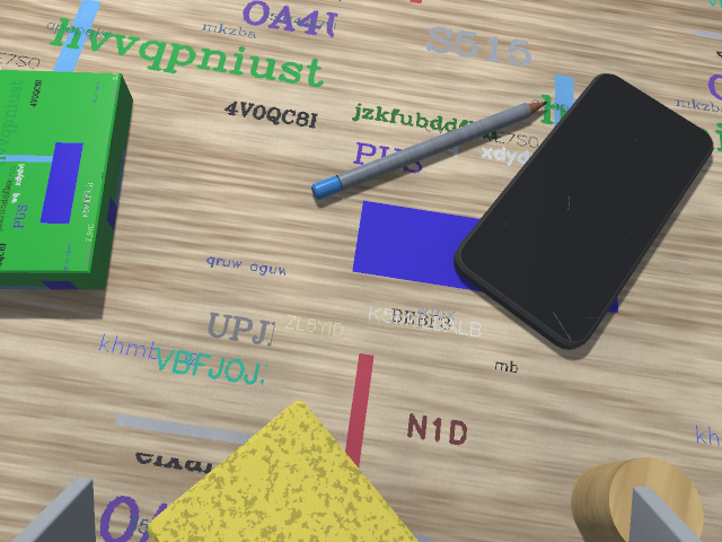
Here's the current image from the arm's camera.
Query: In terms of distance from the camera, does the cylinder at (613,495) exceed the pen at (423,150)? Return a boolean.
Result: False
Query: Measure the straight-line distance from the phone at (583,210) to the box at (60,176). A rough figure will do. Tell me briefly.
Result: Just about 23cm.
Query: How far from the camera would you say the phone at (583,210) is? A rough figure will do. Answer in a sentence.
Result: Its depth is about 28cm.
